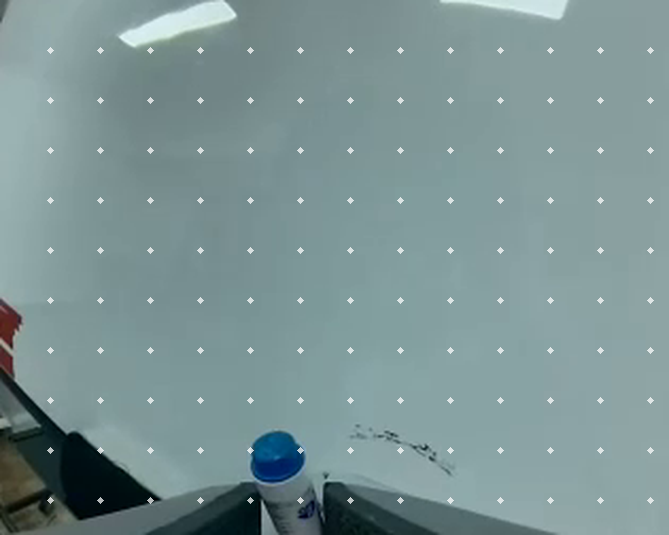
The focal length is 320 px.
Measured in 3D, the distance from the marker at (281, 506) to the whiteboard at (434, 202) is 12.4 cm.
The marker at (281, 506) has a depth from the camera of 8.2 cm.
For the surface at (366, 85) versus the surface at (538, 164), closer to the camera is the surface at (538, 164).
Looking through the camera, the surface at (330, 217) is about 14.4 cm away.
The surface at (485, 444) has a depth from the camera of 11.1 cm.
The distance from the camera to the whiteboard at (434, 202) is 12.9 cm.
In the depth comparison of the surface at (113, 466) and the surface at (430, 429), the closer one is the surface at (430, 429).
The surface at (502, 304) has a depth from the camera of 11.6 cm.
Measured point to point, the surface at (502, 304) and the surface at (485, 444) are 5.6 cm apart.
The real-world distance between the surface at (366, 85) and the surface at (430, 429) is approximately 15.4 cm.
